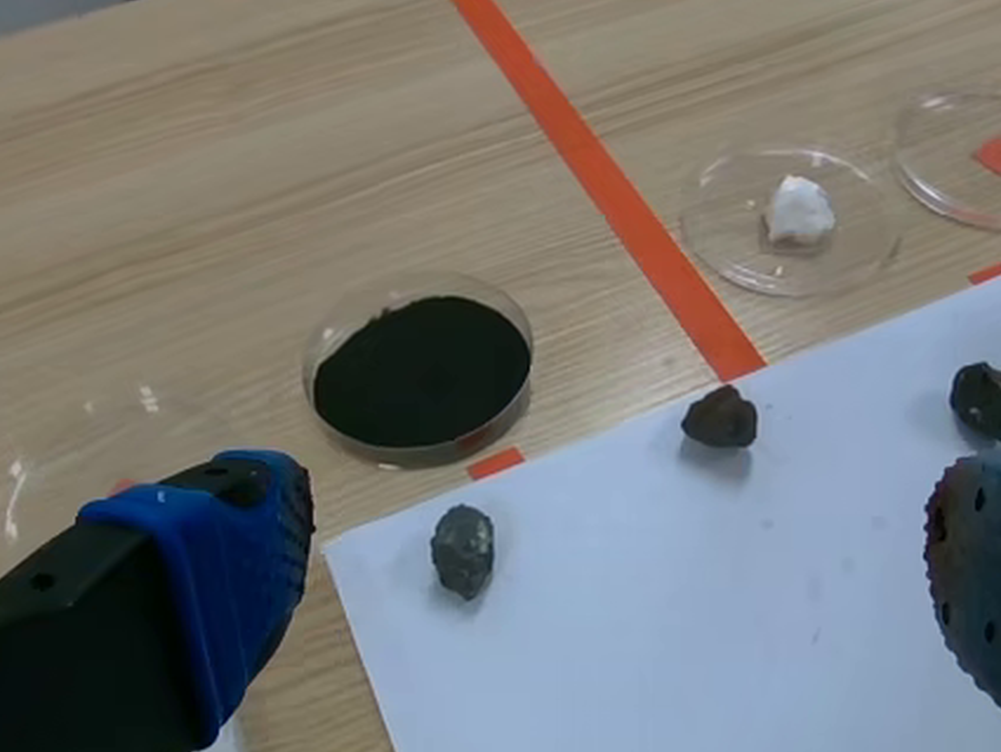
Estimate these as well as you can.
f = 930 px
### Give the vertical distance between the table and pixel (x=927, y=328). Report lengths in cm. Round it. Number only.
0

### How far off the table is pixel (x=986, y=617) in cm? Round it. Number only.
18

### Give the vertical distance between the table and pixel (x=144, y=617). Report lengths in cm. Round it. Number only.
20

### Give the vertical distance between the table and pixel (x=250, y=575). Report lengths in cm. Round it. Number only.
18

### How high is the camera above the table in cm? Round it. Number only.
28

